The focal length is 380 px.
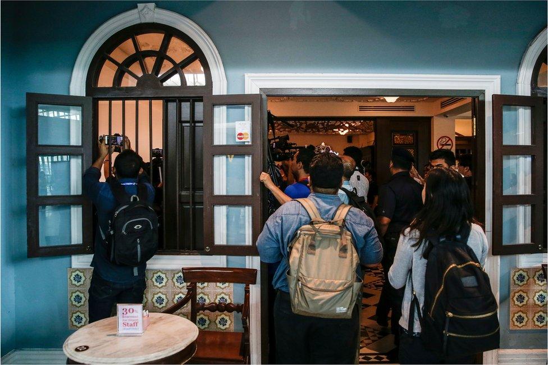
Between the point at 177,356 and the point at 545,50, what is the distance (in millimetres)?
3558

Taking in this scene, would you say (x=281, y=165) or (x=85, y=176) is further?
(x=281, y=165)

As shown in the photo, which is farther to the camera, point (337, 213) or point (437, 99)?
point (437, 99)

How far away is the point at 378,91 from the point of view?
3.05m

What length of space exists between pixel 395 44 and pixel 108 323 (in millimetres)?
2887

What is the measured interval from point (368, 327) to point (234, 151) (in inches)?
93.0

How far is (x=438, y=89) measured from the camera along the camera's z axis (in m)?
3.06

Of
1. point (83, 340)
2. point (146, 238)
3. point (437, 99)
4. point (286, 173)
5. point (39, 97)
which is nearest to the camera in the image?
point (83, 340)

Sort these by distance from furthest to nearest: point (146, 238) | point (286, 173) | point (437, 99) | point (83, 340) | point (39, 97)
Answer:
point (437, 99) > point (286, 173) > point (39, 97) > point (146, 238) > point (83, 340)

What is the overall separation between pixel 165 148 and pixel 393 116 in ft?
16.6

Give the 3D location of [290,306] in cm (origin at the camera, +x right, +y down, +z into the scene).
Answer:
(9, 67, 204)

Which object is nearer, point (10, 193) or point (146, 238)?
point (146, 238)

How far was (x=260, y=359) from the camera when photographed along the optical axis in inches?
120

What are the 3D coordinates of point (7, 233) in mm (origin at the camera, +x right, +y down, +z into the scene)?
(-2142, 408, 3035)

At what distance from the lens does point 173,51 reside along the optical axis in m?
3.17

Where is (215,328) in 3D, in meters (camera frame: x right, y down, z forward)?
(-0.48, 1.20, 3.11)

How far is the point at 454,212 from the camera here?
1.76 m

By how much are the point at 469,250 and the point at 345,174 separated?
1.26m

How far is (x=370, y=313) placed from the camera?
14.2 ft

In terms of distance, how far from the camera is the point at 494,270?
10.1ft

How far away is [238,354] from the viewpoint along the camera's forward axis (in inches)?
94.9

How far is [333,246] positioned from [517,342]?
234 centimetres

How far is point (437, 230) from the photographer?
177 cm
